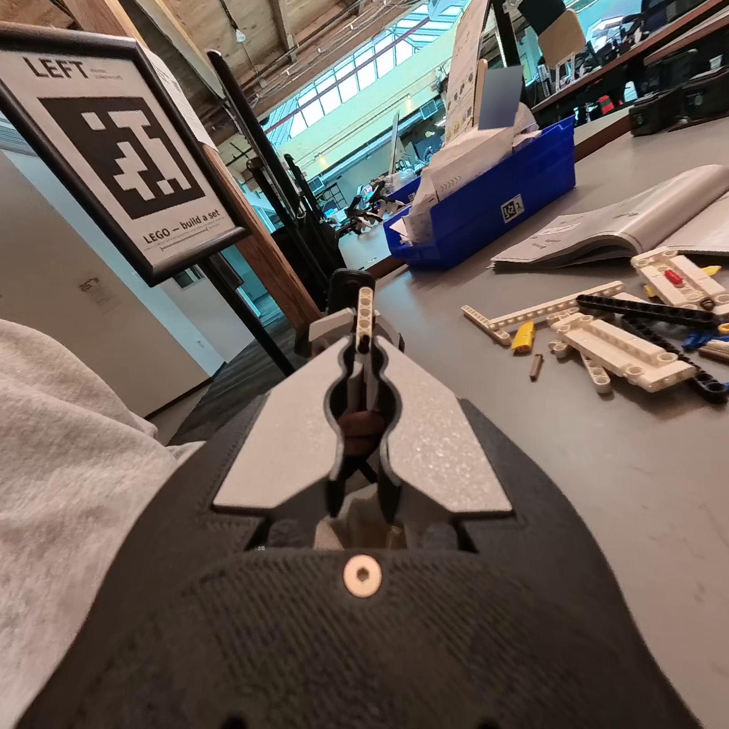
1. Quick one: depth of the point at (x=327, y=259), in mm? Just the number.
2131
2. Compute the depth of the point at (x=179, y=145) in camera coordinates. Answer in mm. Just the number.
519
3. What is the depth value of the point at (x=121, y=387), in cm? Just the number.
388.8
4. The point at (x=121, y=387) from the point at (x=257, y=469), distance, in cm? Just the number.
490.3
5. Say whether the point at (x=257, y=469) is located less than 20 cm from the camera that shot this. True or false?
true
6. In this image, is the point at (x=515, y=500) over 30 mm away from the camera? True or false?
true
